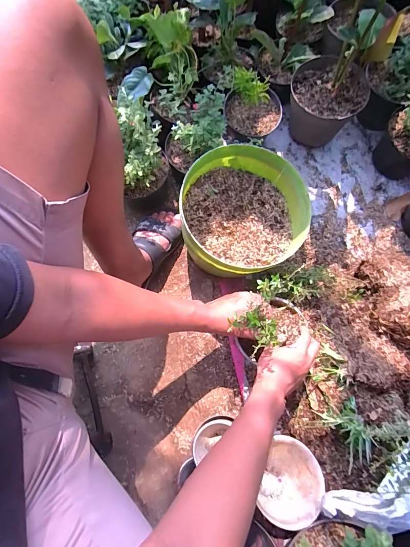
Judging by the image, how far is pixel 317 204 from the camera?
32.84 inches

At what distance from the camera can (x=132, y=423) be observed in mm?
693

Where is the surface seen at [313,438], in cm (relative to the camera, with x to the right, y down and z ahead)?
(24.2, 36.6, 67.0)

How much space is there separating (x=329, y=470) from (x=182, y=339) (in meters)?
0.41

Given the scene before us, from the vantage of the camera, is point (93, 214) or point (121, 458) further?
point (121, 458)

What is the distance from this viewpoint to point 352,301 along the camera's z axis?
0.69m

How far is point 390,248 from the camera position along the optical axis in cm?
79.5

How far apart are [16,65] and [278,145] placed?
28.57 inches

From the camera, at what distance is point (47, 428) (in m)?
0.37

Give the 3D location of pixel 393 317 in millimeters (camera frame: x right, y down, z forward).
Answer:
(369, 87, 590)

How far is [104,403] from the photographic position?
70.0cm

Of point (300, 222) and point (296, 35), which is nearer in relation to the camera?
point (300, 222)

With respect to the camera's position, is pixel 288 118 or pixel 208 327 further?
pixel 288 118

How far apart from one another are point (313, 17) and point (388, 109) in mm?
314

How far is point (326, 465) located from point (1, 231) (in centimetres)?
72.9

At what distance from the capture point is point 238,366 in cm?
71.4

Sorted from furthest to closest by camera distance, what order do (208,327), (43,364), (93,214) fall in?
(208,327), (93,214), (43,364)

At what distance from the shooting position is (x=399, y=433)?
0.54 metres

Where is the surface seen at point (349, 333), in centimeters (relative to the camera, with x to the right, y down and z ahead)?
(31.4, 13.0, 65.5)

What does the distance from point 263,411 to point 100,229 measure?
37.8 centimetres

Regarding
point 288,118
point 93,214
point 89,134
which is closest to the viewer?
point 89,134

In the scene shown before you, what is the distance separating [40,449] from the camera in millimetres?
353

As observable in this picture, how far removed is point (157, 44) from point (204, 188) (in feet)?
1.46
